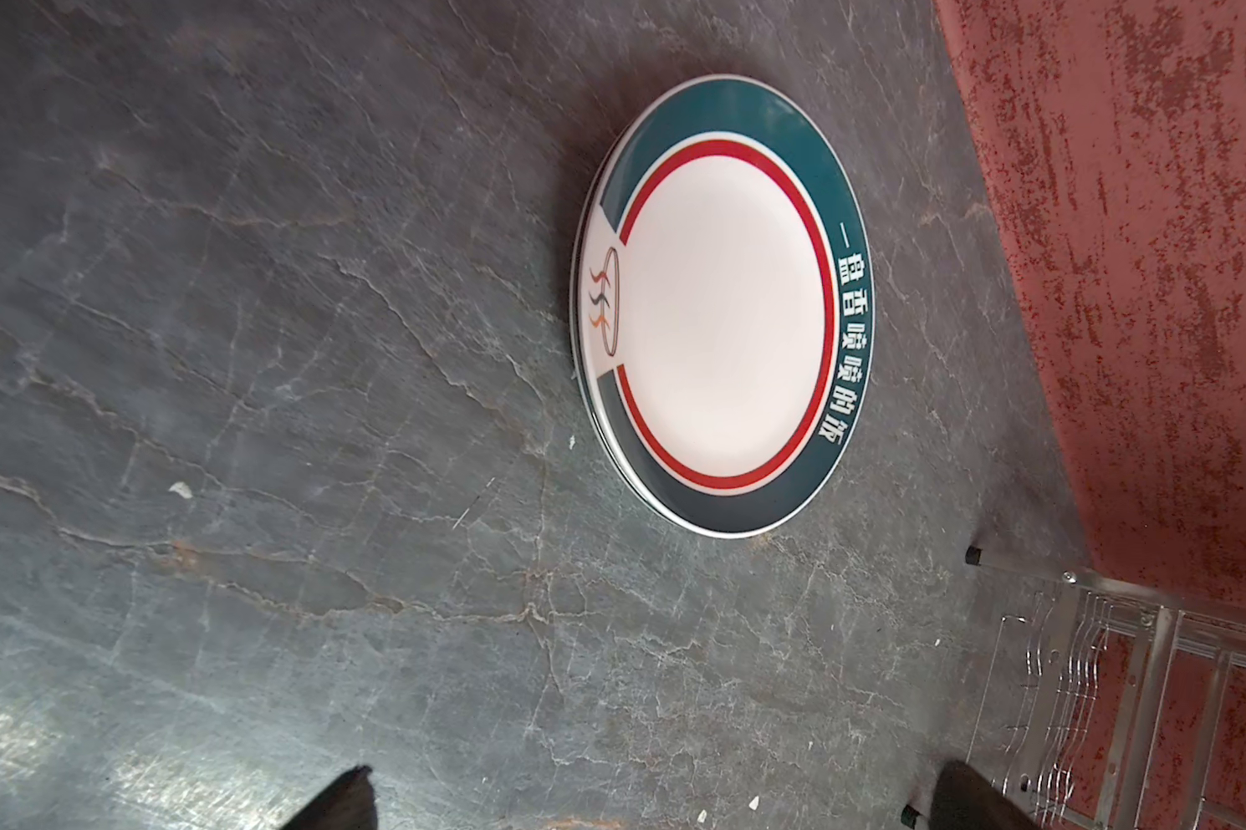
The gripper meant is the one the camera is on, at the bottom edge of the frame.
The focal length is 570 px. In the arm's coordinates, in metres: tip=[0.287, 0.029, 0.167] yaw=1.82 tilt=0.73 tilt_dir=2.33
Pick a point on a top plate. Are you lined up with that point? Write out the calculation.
Top plate: at (724, 264)
Spot straight below the gripper: (402, 569)
Error right in the picture ≈ 0.158 m
Error up in the picture ≈ 0.123 m
Picture right, in the arm's axes = (cos(yaw), sin(yaw)) = (cos(1.82), sin(1.82)) = (-0.247, 0.969)
Picture up, in the arm's axes = (-sin(yaw), cos(yaw)) = (-0.969, -0.247)
Move = error right · picture right + error up · picture up = 0.158 · (-0.247, 0.969) + 0.123 · (-0.969, -0.247) = (-0.158, 0.123) m
New position = tip + move = (0.287, 0.029) + (-0.158, 0.123) = (0.129, 0.152) m
Distance to move = √((-0.158)² + 0.123²) = 0.200 m
Lined up (within 0.02 m)? 0.200 ≥ 0.02, so no
